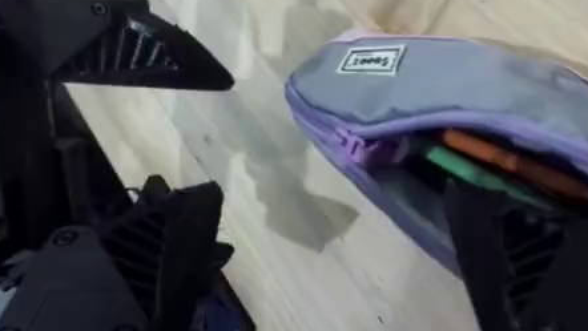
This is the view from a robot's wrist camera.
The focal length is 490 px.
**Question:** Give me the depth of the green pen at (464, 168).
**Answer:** ~24.8 cm.

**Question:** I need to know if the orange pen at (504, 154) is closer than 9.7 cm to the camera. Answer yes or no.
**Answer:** No.

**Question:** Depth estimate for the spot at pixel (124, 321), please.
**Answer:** ~11.9 cm.

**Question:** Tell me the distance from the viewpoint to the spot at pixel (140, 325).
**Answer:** ~11.7 cm.

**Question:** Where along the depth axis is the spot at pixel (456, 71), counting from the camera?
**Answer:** ~22.2 cm.

